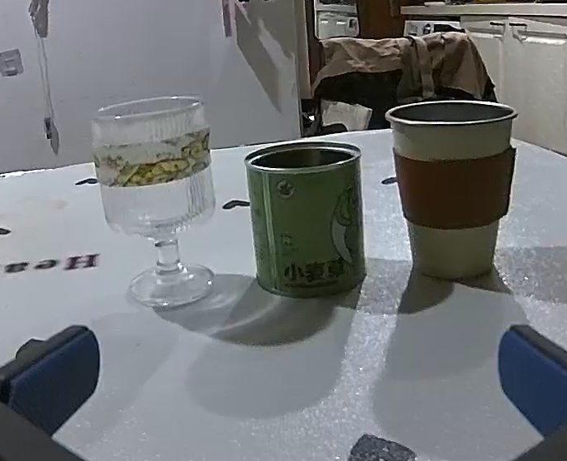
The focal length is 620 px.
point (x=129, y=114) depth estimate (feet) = 1.2
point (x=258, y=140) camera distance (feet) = 4.6
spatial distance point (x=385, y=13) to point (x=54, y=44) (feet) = 8.4
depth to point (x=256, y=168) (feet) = 1.2
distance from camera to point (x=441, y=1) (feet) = 9.7
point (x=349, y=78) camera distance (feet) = 4.5
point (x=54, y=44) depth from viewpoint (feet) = 4.1
